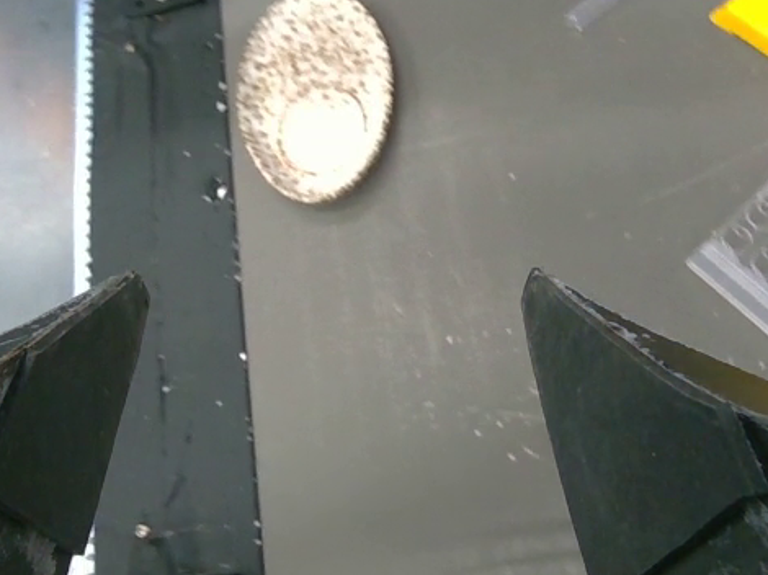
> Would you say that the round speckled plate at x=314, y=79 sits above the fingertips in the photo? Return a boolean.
True
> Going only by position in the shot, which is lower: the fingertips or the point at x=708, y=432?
The point at x=708, y=432
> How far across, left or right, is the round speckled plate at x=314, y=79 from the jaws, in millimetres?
21 to the left
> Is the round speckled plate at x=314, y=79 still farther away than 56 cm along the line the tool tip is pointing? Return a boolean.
False
